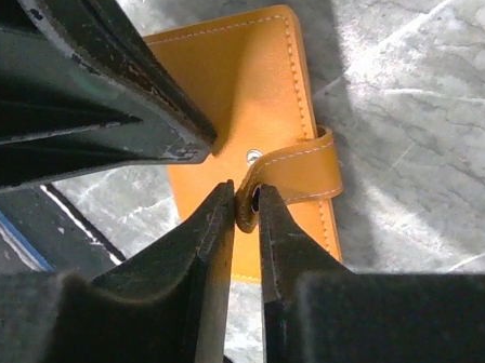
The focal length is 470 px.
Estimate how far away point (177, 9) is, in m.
0.190
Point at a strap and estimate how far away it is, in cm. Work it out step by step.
Position in the image: (298, 169)
Endpoints: (273, 151), (295, 203)
Size in pixels = √((295 - 273)² + (203 - 151)²) = 56 px
Actual size ≈ 1.9 cm
Distance from the camera = focal length × actual size / size in pixels = 470 × 1.9 / 56 = 15.9 cm
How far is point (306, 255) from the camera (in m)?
0.087
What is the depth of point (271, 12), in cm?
15.3
